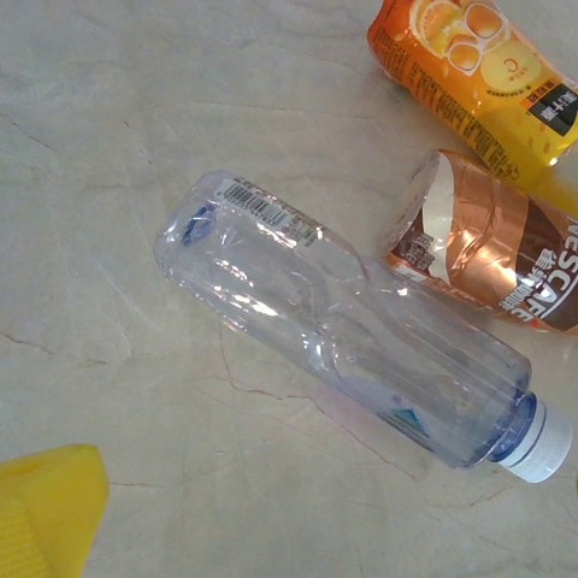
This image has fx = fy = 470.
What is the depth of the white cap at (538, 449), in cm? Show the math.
Actual size: about 3.0 cm
Edge pixels: (521, 477), (561, 414)
Size in the image = sqrt((561 - 521)^2 + (477 - 414)^2) = 75 px
Depth = focal length * actual size / size in the image = 470 * 3.0 / 75 = 18.8 cm
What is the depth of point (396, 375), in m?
0.179
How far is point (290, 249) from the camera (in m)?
0.180
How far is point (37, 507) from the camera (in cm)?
7.3
